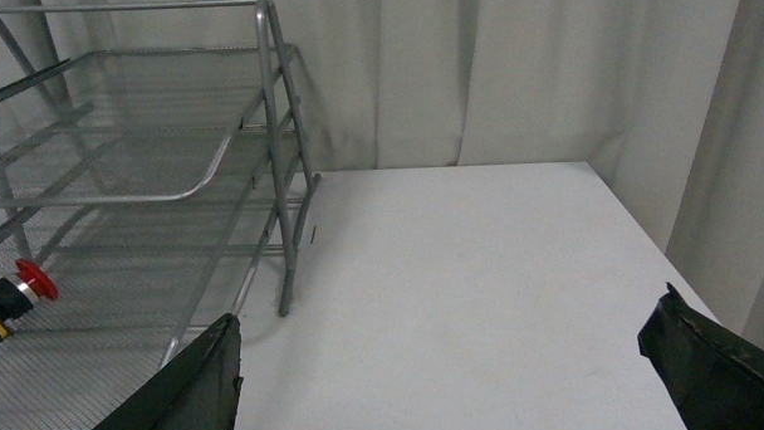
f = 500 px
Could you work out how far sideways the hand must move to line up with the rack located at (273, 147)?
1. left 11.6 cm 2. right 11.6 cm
1
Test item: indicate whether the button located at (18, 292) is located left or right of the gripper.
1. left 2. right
1
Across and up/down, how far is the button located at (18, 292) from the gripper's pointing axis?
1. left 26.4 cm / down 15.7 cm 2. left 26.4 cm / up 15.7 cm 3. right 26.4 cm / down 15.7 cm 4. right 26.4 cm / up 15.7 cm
1
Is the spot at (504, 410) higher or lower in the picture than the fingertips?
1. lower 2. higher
1
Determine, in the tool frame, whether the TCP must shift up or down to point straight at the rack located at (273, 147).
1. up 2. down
2
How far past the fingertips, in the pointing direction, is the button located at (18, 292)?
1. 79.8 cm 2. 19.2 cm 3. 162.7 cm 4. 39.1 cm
2
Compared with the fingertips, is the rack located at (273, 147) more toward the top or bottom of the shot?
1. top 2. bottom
1
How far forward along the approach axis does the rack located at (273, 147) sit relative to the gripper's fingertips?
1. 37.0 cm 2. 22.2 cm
1
